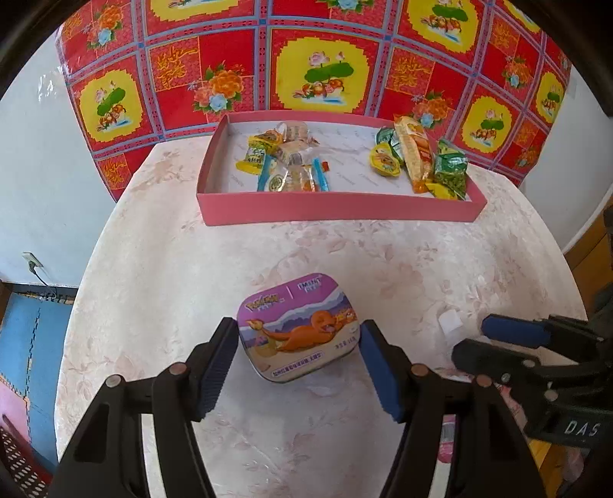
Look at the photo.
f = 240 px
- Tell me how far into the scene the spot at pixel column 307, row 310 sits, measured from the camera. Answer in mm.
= 120
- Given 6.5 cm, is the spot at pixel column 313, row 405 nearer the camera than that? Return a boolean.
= false
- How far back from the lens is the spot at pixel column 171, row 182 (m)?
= 0.208
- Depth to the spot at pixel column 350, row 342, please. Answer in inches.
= 4.5
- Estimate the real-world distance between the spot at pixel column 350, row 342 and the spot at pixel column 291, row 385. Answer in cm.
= 4.4
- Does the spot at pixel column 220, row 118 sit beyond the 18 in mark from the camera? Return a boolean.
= false
